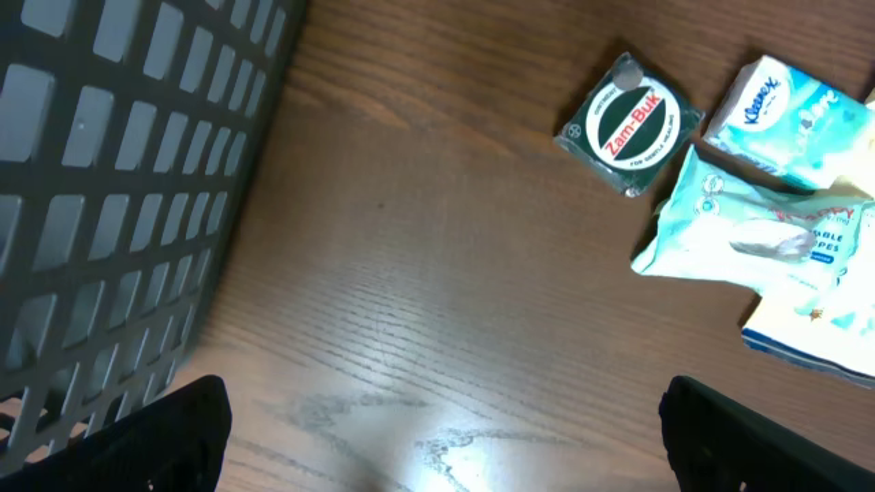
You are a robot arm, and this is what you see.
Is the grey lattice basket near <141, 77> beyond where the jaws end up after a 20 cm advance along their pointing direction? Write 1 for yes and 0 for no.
0
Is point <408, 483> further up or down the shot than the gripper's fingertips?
down
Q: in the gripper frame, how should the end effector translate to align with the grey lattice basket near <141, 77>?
left 10.4 cm, up 5.8 cm
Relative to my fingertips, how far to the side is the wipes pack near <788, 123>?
right 20.3 cm
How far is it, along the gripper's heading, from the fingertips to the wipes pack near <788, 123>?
approximately 19.2 cm
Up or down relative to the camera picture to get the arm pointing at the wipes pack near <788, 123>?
up
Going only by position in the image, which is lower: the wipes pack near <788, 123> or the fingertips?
the fingertips
